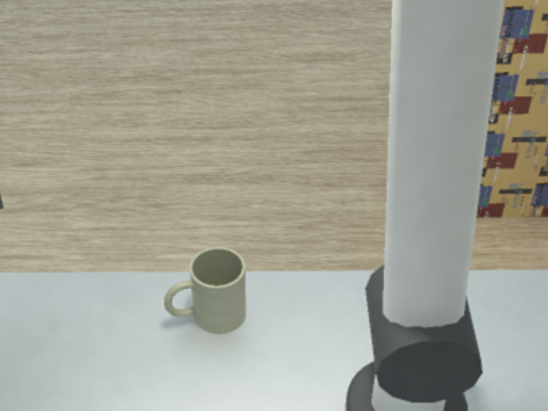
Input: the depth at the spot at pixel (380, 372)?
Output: Around 2.8 feet
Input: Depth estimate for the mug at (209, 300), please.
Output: Around 3.4 feet
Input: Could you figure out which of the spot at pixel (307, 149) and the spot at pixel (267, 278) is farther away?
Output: The spot at pixel (307, 149)
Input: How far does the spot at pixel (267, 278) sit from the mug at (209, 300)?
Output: Around 0.4 feet
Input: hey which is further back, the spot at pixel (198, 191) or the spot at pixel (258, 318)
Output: The spot at pixel (198, 191)
